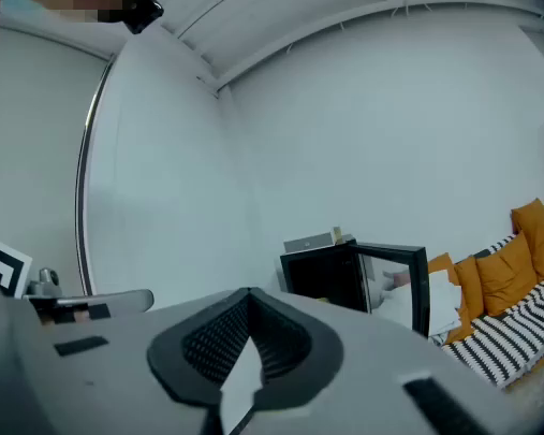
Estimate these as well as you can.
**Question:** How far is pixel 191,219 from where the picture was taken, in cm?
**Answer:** 77.3

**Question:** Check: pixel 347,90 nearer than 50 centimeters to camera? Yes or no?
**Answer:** no

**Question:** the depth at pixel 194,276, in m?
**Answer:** 0.697

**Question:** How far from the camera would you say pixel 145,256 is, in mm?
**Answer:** 507

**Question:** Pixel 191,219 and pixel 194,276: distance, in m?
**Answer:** 0.290

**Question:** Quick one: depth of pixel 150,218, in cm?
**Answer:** 56.6

